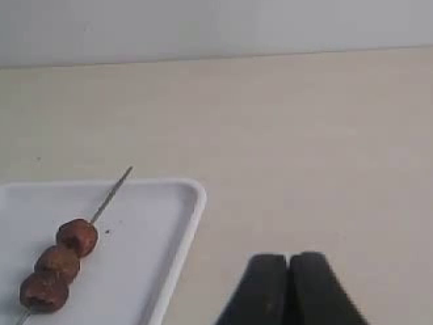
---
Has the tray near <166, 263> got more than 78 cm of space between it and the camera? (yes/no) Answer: no
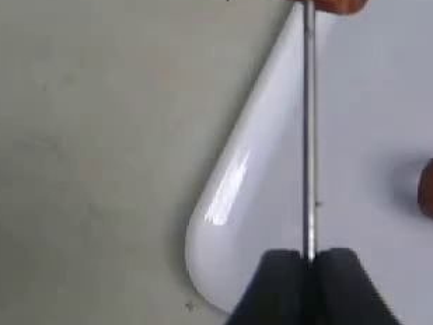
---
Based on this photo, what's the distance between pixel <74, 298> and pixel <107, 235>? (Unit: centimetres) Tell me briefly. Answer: Close to 3.1 cm.
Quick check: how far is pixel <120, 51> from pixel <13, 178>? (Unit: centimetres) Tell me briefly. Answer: My estimate is 8.7 cm.
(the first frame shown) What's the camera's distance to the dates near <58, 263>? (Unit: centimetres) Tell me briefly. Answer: Estimated at 41.1 cm.
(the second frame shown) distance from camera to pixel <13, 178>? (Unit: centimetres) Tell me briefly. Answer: That's 38.5 cm.
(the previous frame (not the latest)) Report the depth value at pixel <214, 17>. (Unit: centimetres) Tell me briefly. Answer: It's 66.6 cm away.
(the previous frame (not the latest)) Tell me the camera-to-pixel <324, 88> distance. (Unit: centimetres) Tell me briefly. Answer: 59.7 cm from the camera.
